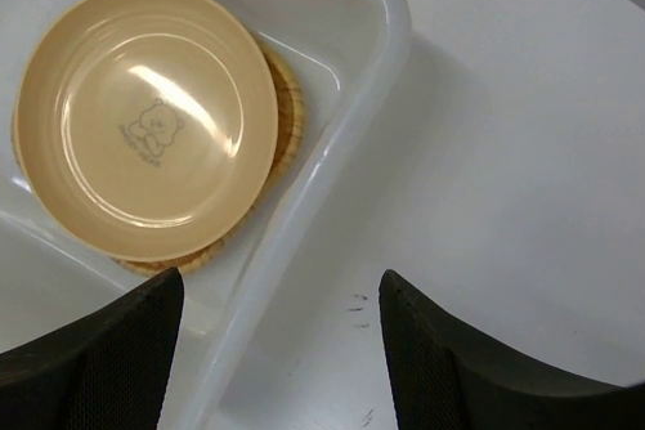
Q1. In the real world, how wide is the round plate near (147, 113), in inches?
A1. Looks like 7.6 inches.

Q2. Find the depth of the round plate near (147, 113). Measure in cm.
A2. Looks like 37.0 centimeters.

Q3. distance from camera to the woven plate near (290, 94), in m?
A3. Roughly 0.344 meters.

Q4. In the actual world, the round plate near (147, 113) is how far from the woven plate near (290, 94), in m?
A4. 0.109 meters

